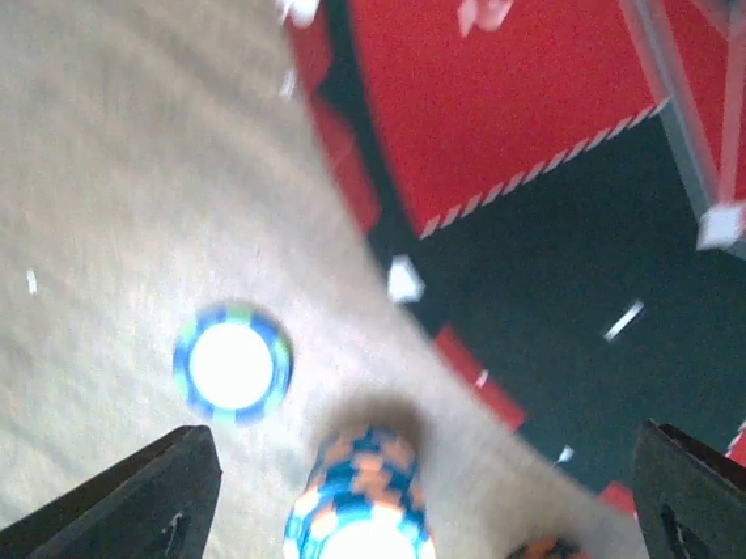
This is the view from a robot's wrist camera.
Query: Does the green-edged chip near (233, 363) fall inside the right half of the frame?
Result: No.
Query: Does the green-edged chip near (233, 363) fall inside the left half of the frame?
Result: Yes.
